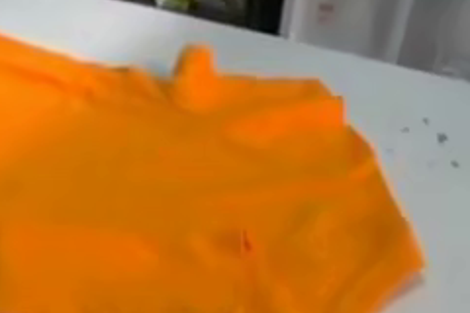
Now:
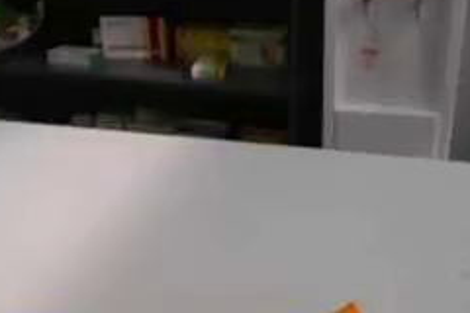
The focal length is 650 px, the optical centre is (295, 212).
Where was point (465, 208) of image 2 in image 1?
[393, 90]
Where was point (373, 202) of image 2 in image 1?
[324, 76]
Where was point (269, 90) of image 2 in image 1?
hidden
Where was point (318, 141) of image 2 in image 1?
hidden
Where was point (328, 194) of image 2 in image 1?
[290, 66]
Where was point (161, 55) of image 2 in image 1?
out of view
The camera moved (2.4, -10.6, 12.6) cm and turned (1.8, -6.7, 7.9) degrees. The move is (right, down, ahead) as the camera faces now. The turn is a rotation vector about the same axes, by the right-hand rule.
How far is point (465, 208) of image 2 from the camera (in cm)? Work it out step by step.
In image 1: (393, 90)
Lens distortion: small
Without the rotation = (393, 90) rotated by (-1.8, 6.7, -7.9) degrees = (455, 91)
Shift in y = 91 − 208 = -117 px
Pixels from centre = 91 − 212 = -121 px
Depth = (focal length × move down − pixels from centre × move ahead) ÷ shift = (650 × (-10.6) − (-121) × 12.6) ÷ (-117) = (-6890 − (-1524.6)) ÷ (-117) = -5365.4 ÷ (-117) = 45.9 cm
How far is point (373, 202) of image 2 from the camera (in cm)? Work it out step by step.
In image 1: (324, 76)
Lens distortion: small
Without the rotation = (324, 76) rotated by (-1.8, 6.7, -7.9) degrees = (382, 88)
Shift in y = 88 − 202 = -114 px
Pixels from centre = 88 − 212 = -124 px
Depth = (focal length × move down − pixels from centre × move ahead) ÷ shift = (650 × (-10.6) − (-124) × 12.6) ÷ (-114) = (-6890 − (-1562.4)) ÷ (-114) = -5327.6 ÷ (-114) = 46.7 cm
